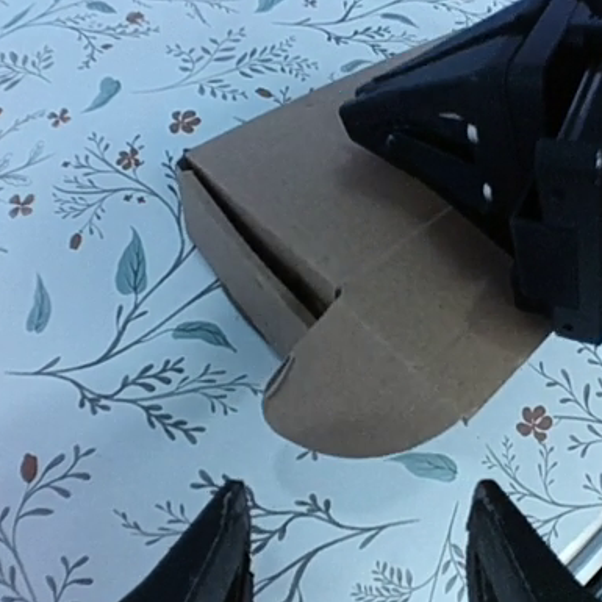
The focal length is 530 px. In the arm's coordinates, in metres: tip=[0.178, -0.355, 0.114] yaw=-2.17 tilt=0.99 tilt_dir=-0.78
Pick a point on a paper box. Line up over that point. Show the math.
Paper box: at (318, 186)
Spot straight below the gripper: (284, 511)
Error right in the picture: about -0.004 m
Error up in the picture: about 0.101 m
Picture right, in the arm's axes = (cos(yaw), sin(yaw)) = (cos(-2.17), sin(-2.17)) = (-0.564, -0.826)
Picture up, in the arm's axes = (-sin(yaw), cos(yaw)) = (0.826, -0.564)
Move = error right * picture right + error up * picture up = -0.004 * (-0.564, -0.826) + 0.101 * (0.826, -0.564) = (0.086, -0.054) m
New position = tip + move = (0.178, -0.355) + (0.086, -0.054) = (0.264, -0.409) m
Distance to move = sqrt(0.086^2 + (-0.054)^2) = 0.102 m
Lined up before the move (within 0.02 m)? 0.102 >= 0.02, so no
